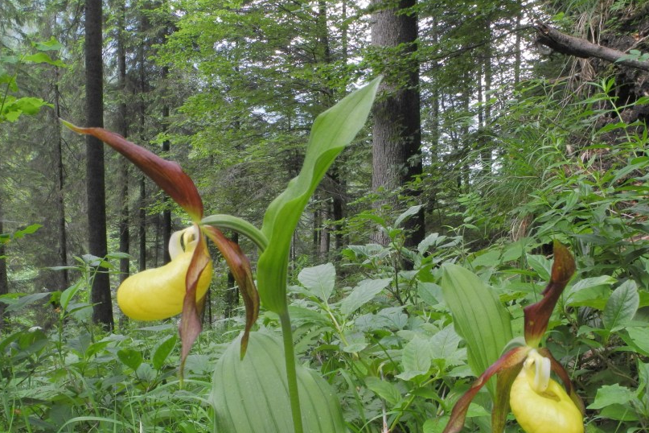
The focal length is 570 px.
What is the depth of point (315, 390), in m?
0.221
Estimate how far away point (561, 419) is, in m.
0.181
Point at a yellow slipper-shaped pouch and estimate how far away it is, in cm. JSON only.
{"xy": [164, 282], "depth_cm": 19.6}
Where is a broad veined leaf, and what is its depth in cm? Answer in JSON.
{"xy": [305, 187], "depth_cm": 16.8}
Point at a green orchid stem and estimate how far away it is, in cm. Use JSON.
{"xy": [297, 417], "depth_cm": 18.7}
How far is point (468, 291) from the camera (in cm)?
22.5
